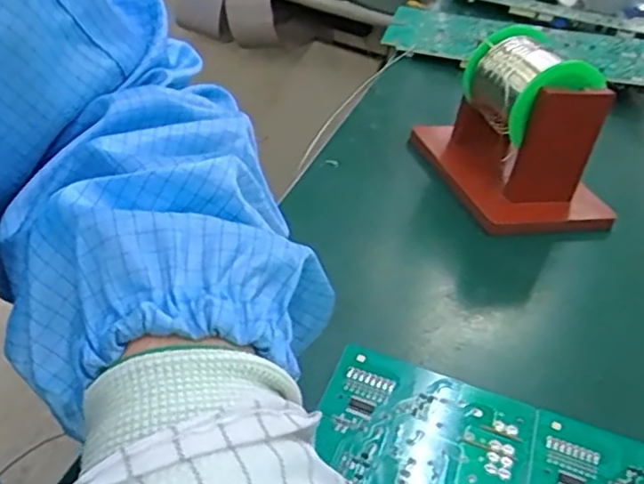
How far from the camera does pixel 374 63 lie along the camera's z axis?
1135mm

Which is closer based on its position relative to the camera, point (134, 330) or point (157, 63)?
point (134, 330)

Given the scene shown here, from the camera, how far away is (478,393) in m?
0.28

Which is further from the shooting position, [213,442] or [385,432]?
[385,432]

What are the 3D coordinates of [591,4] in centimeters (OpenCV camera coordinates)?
(38.0, -33.5, 95.3)

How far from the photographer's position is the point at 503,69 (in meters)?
0.48

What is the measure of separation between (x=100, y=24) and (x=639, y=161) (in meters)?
0.57

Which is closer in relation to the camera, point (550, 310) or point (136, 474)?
point (136, 474)

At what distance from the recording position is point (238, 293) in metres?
0.19

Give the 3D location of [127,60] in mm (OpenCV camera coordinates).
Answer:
(-82, -77, 285)

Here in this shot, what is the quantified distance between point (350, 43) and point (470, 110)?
729 millimetres

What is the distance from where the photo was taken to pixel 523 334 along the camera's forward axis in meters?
0.52

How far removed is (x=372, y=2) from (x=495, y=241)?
2.435ft

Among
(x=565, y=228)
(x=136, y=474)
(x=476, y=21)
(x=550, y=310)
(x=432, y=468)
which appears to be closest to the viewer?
(x=136, y=474)

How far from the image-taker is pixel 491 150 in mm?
495

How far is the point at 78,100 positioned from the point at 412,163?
30.5 centimetres

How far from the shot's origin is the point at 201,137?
262 mm

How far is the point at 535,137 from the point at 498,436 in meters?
0.25

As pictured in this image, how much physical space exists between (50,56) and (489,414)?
0.708ft

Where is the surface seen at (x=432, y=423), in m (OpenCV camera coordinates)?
(0.043, 0.071, 0.264)

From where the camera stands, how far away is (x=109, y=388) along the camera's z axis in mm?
170

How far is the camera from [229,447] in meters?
0.16

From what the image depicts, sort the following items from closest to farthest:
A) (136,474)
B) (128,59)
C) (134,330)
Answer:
(136,474)
(134,330)
(128,59)
